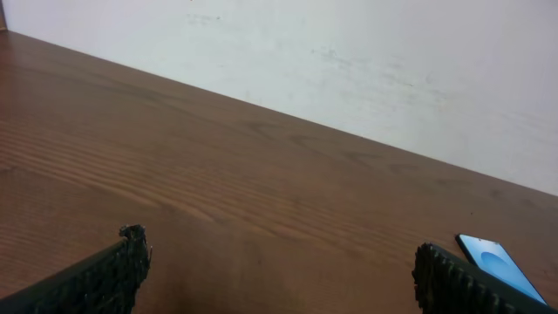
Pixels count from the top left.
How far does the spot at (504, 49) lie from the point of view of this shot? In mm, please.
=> Around 534 mm.
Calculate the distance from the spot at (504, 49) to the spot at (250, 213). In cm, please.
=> About 57.1 cm apart.
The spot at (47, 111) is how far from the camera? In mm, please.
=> The depth is 383 mm.
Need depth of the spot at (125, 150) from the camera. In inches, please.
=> Estimated at 14.4 in.
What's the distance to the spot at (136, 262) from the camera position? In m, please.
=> 0.094 m.
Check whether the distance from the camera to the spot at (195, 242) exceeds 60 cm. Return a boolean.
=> False
